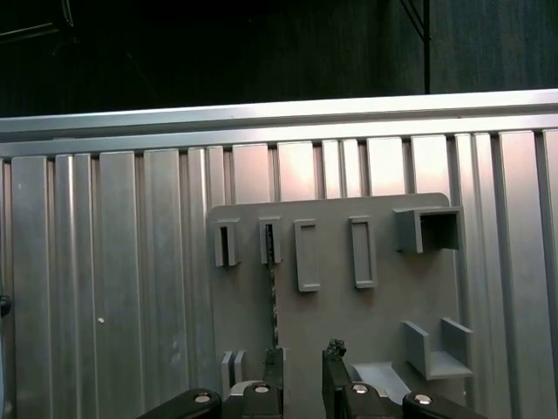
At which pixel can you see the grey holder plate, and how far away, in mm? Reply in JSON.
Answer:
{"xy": [384, 305], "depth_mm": 295}

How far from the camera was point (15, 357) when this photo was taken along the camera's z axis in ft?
0.98

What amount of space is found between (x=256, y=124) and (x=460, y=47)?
116.7 cm

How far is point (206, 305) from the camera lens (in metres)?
0.30

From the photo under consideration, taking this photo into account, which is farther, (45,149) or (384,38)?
(384,38)

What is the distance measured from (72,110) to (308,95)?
0.78m

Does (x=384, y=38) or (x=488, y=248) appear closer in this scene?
(x=488, y=248)

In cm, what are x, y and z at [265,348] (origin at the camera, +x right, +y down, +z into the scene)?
(-1.0, 11.4, 29.3)

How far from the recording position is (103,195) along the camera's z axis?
0.995ft

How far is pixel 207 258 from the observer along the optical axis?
11.84 inches

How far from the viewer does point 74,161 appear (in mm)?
305

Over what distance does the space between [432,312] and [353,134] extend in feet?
0.55

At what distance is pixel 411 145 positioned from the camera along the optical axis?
0.31 meters

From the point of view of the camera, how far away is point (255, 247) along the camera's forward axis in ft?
0.97

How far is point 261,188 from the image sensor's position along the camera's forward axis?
0.997ft

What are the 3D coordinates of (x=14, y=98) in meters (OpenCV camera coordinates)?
(-0.873, -0.384, 1.133)

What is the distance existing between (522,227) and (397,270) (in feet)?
0.40
